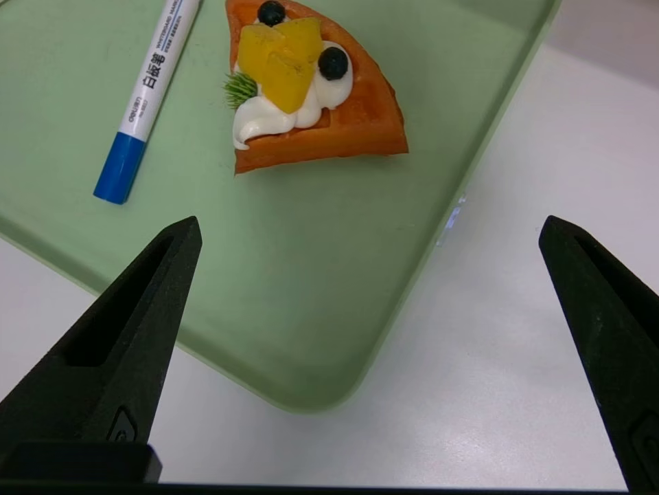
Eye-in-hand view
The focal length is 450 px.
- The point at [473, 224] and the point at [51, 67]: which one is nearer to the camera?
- the point at [473, 224]
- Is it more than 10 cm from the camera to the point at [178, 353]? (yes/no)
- yes
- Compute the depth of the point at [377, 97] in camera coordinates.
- approximately 20.1 cm
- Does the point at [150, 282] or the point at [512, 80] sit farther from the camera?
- the point at [512, 80]
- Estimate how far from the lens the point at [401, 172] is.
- approximately 23.2 cm
